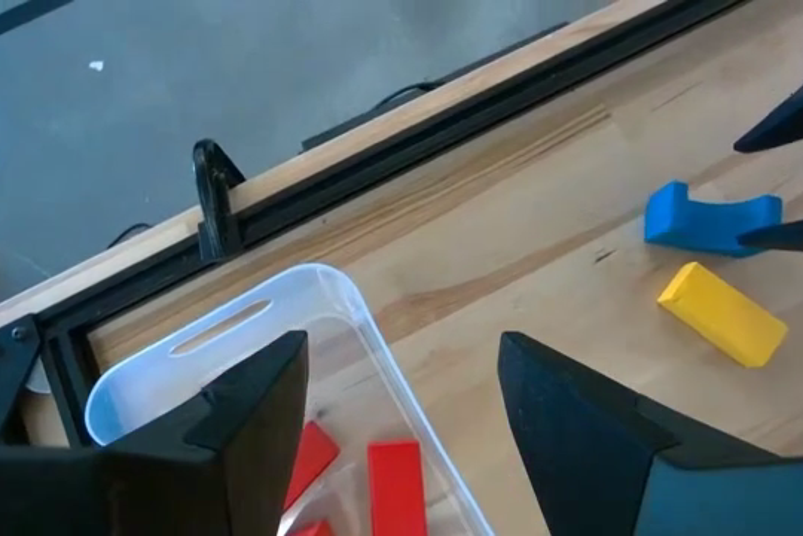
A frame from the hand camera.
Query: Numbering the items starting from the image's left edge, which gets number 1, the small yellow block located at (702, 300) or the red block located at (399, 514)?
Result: the red block
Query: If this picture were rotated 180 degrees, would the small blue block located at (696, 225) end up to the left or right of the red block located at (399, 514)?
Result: left
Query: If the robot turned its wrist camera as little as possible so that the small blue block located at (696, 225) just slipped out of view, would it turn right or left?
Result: left
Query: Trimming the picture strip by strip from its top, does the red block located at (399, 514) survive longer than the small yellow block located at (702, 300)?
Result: yes
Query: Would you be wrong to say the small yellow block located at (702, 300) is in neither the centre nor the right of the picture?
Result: yes
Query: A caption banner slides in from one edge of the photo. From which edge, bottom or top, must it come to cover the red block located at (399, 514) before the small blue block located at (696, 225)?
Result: bottom
